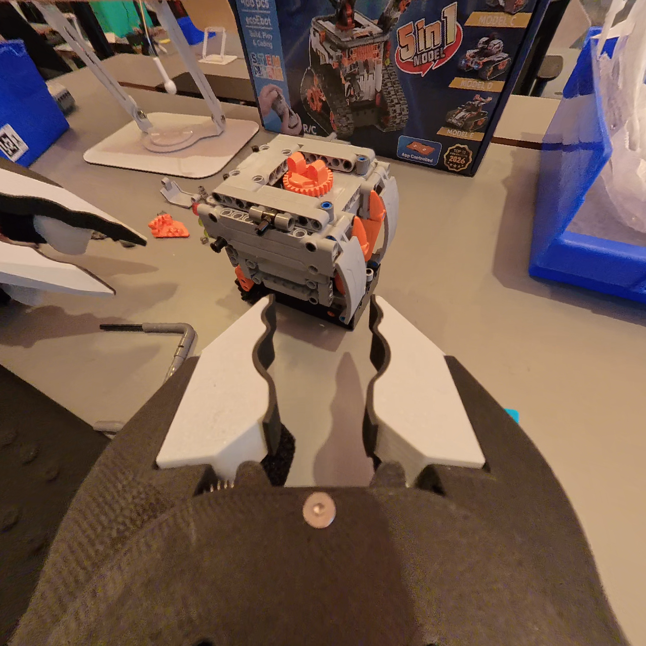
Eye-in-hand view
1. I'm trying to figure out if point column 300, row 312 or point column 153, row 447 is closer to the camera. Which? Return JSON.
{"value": "point column 153, row 447"}
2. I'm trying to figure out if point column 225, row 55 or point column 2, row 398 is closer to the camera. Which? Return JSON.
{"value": "point column 2, row 398"}
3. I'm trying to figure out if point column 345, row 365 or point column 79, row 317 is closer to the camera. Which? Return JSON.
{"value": "point column 345, row 365"}
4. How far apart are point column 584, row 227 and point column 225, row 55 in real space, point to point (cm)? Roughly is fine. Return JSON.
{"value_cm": 230}
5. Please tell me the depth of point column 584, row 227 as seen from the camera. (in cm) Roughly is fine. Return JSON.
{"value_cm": 23}
